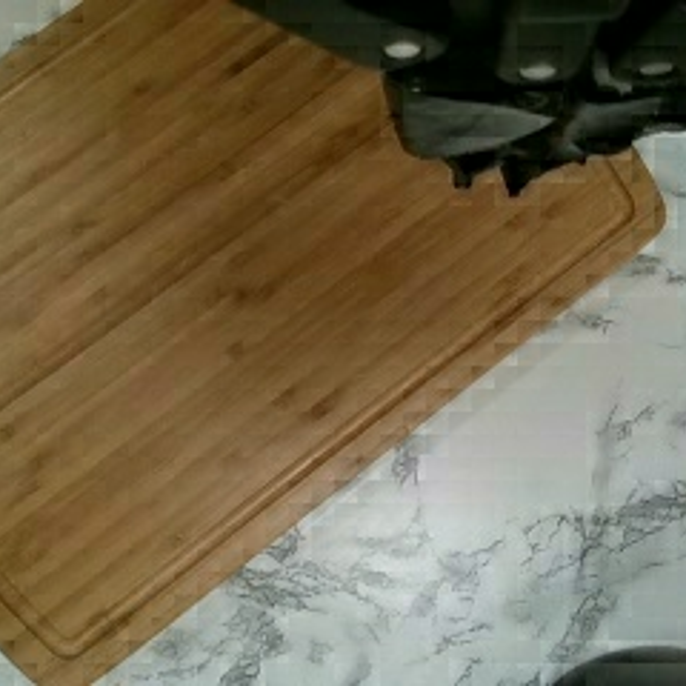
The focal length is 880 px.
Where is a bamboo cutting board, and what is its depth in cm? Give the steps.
Position in the image: (190, 330)
Edges: (29, 41), (365, 465)
Size in pixels = √((365 - 29)² + (465 - 41)²) = 541 px
Physical size ≈ 29.5 cm
Distance = focal length · physical size / size in pixels = 880 · 29.5 / 541 = 48.0 cm
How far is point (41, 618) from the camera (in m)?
0.431
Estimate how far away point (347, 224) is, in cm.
46.3
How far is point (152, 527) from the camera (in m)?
0.437
